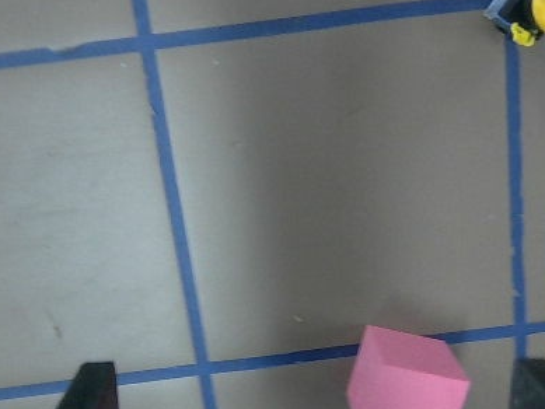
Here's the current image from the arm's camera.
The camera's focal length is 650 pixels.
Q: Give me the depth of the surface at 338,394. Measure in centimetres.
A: Around 48.8 centimetres.
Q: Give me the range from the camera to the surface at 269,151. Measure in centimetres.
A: Around 44.3 centimetres.
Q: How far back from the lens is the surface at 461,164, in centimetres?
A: Around 45.0 centimetres.
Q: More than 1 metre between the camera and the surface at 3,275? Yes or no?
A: No.
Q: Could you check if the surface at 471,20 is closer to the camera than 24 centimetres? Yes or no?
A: No.
